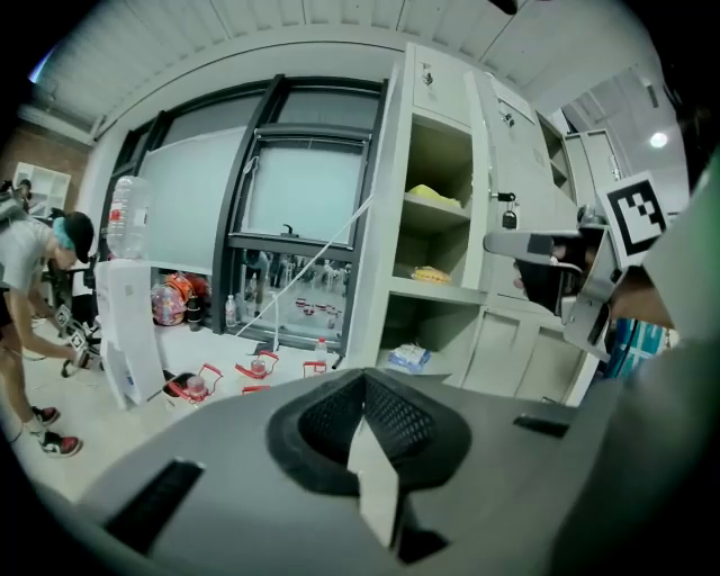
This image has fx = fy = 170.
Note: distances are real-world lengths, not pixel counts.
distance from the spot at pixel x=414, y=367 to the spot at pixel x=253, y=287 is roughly 117 centimeters
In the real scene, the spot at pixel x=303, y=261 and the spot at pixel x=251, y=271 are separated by 41 centimeters, point to point.
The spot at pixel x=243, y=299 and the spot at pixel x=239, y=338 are 29 centimeters apart.
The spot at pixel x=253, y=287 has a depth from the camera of 111 centimeters.
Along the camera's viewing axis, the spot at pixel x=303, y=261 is 106 centimeters out.
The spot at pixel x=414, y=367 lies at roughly 40 centimeters from the camera.
